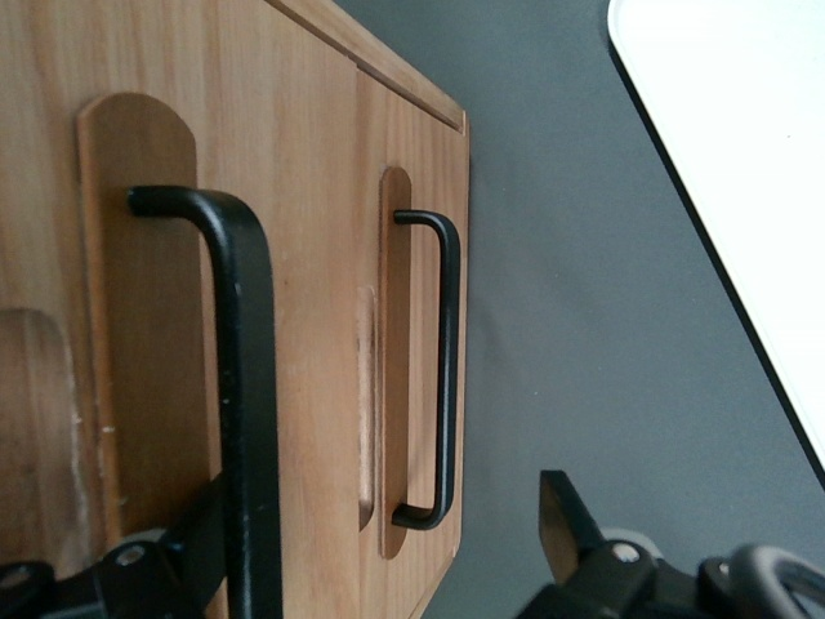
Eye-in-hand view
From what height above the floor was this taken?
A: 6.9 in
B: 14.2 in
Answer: B
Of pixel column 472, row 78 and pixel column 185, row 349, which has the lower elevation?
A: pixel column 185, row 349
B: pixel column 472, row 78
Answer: B
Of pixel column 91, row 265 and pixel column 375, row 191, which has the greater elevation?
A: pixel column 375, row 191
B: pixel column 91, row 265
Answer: B
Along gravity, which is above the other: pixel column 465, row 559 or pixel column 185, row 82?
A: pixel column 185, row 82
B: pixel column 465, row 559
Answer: A
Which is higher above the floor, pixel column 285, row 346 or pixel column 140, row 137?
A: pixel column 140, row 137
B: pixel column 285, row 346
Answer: A
